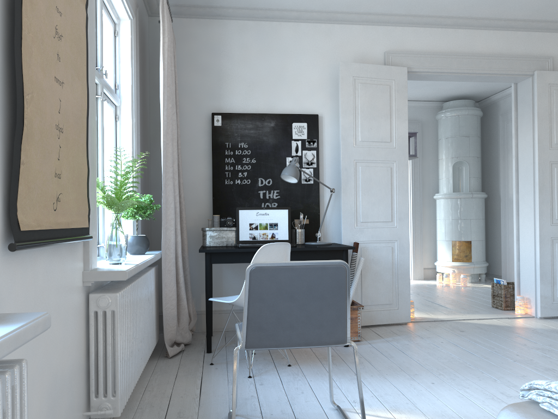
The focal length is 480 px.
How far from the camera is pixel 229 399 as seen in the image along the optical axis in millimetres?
2602

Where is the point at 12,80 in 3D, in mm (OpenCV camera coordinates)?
(-765, -395, 1386)

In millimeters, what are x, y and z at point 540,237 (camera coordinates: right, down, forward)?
(2466, 176, 4561)

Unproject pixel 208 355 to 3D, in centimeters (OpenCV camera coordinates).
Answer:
(-50, 98, 346)

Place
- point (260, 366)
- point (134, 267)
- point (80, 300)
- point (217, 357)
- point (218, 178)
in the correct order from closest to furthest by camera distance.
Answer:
point (80, 300) < point (134, 267) < point (260, 366) < point (217, 357) < point (218, 178)

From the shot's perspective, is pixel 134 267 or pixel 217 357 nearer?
pixel 134 267

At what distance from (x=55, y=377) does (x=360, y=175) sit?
10.2 ft

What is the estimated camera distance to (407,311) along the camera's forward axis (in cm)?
440

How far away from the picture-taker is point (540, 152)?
4.57 m

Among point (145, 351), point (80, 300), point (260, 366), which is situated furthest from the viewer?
point (260, 366)

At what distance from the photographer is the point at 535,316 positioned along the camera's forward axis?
4647 millimetres

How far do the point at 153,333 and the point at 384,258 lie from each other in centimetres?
214

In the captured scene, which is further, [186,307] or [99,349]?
[186,307]

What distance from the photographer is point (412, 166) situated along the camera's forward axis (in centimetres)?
761

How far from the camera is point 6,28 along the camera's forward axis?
1.35 meters

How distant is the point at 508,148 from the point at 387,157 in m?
3.57

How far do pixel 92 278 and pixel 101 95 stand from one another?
1.18 meters

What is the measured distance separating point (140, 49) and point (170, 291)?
187 centimetres

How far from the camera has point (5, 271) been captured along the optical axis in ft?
4.36

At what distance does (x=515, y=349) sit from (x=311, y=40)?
3065 mm

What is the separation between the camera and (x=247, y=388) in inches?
109

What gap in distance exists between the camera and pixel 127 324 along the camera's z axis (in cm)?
234

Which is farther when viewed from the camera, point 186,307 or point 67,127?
point 186,307
